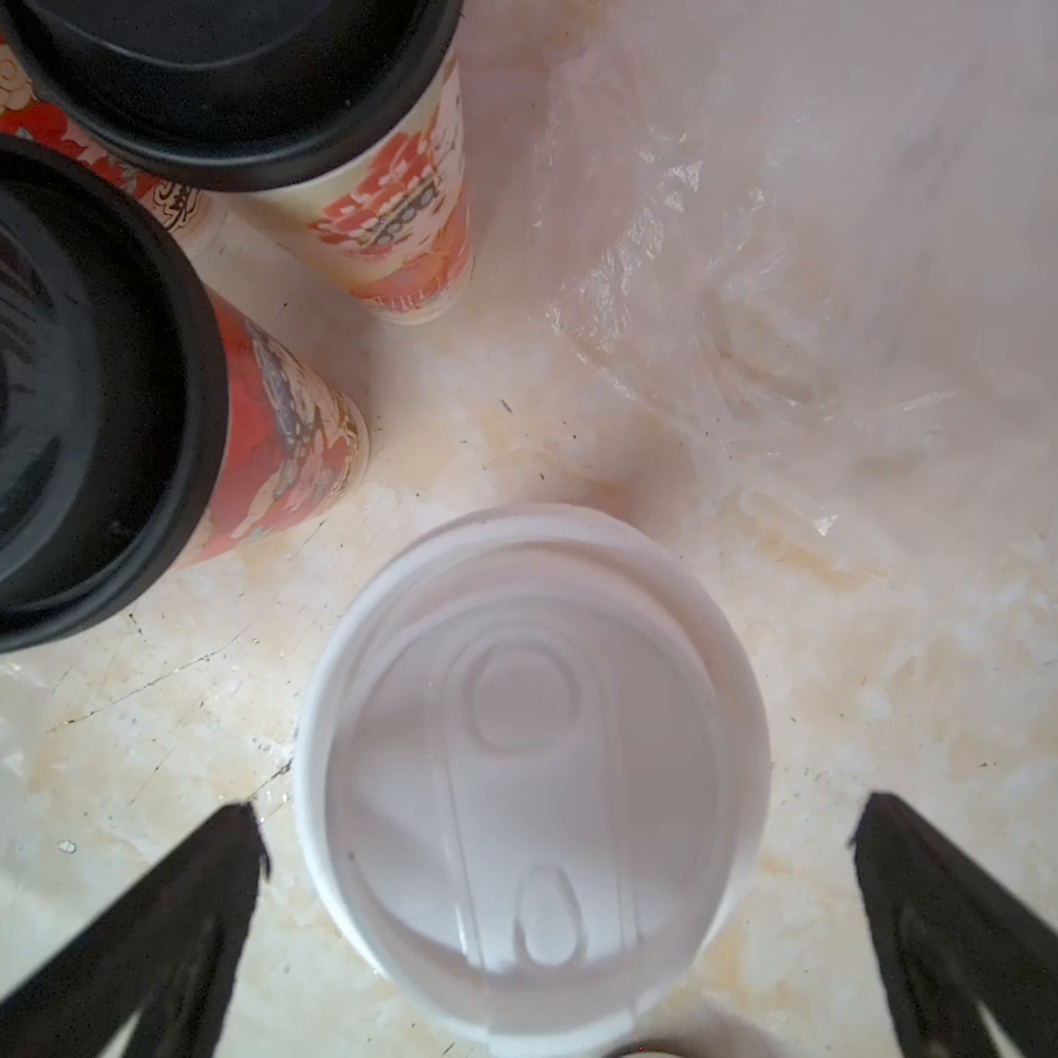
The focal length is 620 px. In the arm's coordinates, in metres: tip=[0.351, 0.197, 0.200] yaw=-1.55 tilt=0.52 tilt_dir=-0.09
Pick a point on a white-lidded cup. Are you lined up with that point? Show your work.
White-lidded cup: at (530, 759)
Where the gripper would land: (545, 818)
Error right in the image ≈ -0.003 m
Error up in the image ≈ 0.009 m
Image right, in the arm's axes = (cos(yaw), sin(yaw)) = (cos(-1.55), sin(-1.55)) = (0.021, -1.000)
Image up, in the arm's axes = (-sin(yaw), cos(yaw)) = (1.000, 0.021)
Move = error right × image right + error up × image up = -0.003 × (0.021, -1.000) + 0.009 × (1.000, 0.021) = (0.009, 0.003) m
Target = tip + move = (0.351, 0.197) + (0.009, 0.003) = (0.360, 0.200) m
Length of the move = √(0.009² + 0.003²) = 0.009 m
Lined up (within 0.02 m)? 0.009 < 0.02, so yes
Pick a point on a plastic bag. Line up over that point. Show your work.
Plastic bag: at (868, 189)
Where the gripper would land: (545, 818)
Error right in the image ≈ 0.161 m
Error up in the image ≈ 0.196 m
Image right, in the arm's axes = (cos(yaw), sin(yaw)) = (cos(-1.55), sin(-1.55)) = (0.021, -1.000)
Image up, in the arm's axes = (-sin(yaw), cos(yaw)) = (1.000, 0.021)
Move = error right × image right + error up × image up = 0.161 × (0.021, -1.000) + 0.196 × (1.000, 0.021) = (0.199, -0.157) m
Target = tip + move = (0.351, 0.197) + (0.199, -0.157) = (0.550, 0.040) m
Length of the move = √(0.199² + (-0.157)²) = 0.253 m
Lined up already (within 0.02 m)? 0.253 ≥ 0.02, so no
